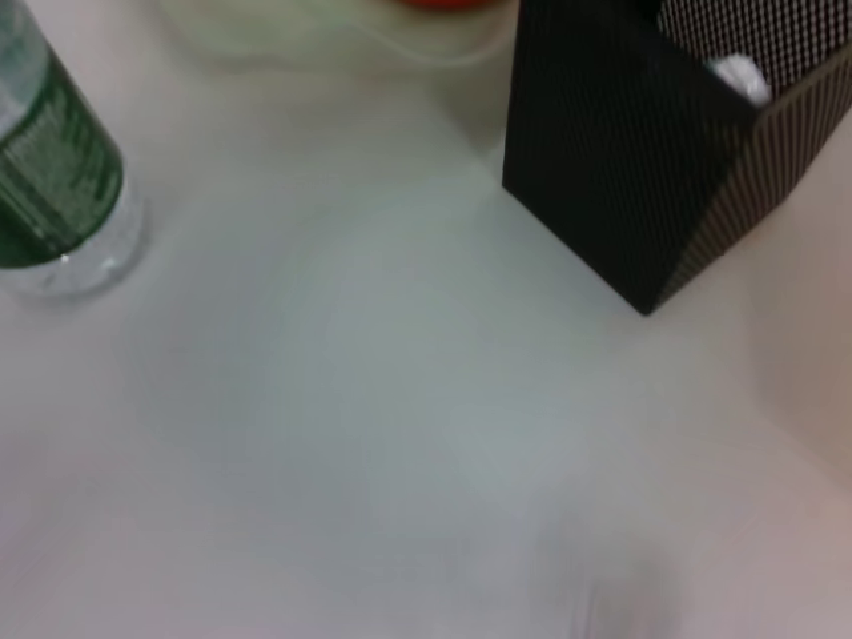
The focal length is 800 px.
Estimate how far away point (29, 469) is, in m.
0.251
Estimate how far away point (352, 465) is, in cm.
24.8
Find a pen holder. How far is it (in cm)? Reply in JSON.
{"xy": [666, 160], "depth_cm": 20.6}
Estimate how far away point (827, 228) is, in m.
0.278
